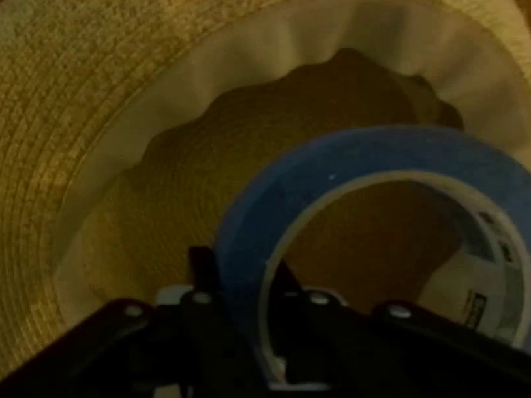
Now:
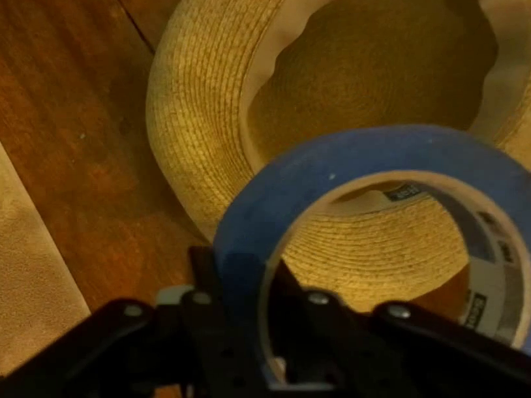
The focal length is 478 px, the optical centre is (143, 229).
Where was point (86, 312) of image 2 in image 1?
out of view
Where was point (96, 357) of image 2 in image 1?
on the gripper
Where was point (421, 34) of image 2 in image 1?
hidden
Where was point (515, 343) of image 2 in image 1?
moved
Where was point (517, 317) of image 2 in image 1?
moved
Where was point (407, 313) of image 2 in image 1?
on the gripper
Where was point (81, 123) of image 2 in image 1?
out of view
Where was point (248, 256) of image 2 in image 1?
moved
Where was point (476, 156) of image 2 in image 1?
moved
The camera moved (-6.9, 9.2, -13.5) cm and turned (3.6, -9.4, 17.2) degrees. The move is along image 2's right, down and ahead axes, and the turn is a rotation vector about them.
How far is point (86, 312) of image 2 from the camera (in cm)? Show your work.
Match in image 1: out of view, so can't triangulate
Depth by eye: about 47.7 cm
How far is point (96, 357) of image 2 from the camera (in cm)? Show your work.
Match in image 1: it moves with the camera, so can't triangulate
Depth by eye: about 10.2 cm
